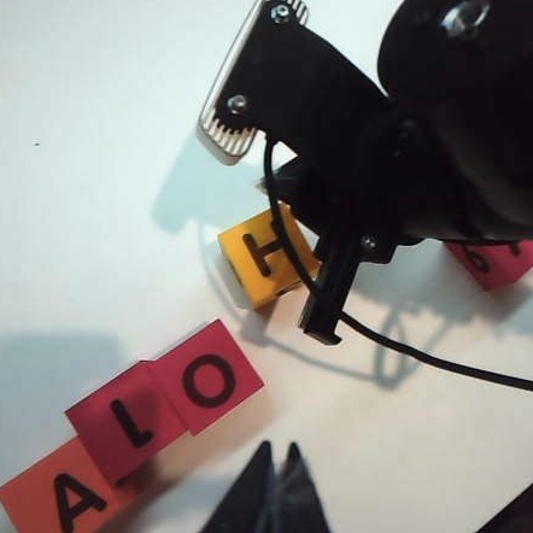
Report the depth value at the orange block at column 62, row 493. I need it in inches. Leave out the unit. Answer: 12
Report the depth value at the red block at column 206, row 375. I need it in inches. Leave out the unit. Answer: 13
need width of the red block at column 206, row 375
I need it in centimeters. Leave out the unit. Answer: 5
